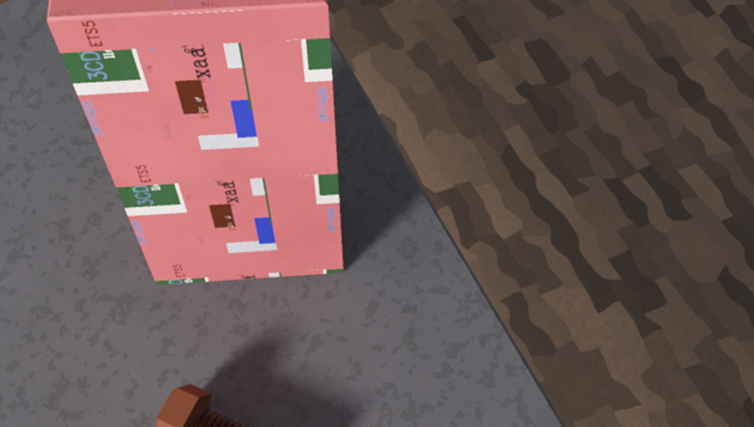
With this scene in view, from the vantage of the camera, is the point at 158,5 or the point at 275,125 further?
the point at 275,125

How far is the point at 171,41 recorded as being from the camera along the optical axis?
31.5 centimetres

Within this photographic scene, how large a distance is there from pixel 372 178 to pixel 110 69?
0.605ft

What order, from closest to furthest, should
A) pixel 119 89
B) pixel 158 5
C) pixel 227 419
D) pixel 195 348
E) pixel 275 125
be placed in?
pixel 158 5
pixel 119 89
pixel 275 125
pixel 227 419
pixel 195 348

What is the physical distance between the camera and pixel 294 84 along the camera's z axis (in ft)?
1.110

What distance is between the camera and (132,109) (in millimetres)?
343

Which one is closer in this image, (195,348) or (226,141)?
(226,141)

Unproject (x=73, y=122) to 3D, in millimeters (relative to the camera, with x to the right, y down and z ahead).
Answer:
(-152, -46, 502)

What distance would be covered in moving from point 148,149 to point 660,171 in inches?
44.21

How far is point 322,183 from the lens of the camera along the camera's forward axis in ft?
1.288

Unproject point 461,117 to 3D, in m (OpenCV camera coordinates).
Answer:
(0.121, -0.136, 1.427)

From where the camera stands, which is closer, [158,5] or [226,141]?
[158,5]

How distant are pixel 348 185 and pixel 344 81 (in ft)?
0.207

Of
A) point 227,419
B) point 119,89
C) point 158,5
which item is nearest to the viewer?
point 158,5

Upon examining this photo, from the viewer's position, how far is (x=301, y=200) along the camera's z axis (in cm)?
40.2

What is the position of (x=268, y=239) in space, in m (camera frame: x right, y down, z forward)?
(-0.046, 0.011, 0.428)

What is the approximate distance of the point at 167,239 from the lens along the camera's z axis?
16.58 inches

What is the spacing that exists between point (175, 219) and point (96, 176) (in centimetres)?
9.7

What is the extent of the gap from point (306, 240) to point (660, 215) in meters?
1.003

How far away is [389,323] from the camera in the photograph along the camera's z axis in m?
0.447

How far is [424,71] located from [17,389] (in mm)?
1099

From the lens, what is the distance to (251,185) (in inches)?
15.35

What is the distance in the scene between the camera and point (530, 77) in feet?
4.803
